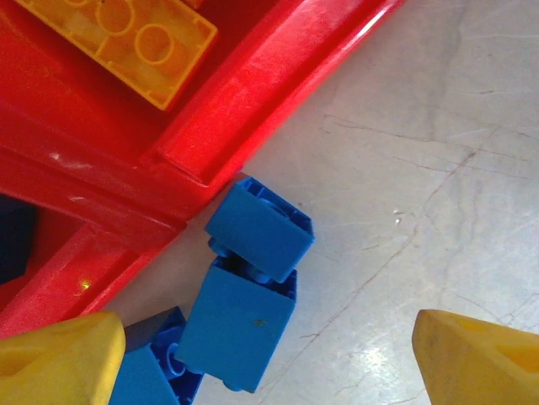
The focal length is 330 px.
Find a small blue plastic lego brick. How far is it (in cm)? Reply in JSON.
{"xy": [255, 225], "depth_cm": 10.7}
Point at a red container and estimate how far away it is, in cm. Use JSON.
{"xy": [119, 170], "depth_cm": 8.5}
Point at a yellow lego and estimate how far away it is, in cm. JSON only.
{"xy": [150, 42], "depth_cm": 10.5}
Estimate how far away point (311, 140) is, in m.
0.13
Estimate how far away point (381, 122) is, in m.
0.13
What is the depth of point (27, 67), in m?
0.08
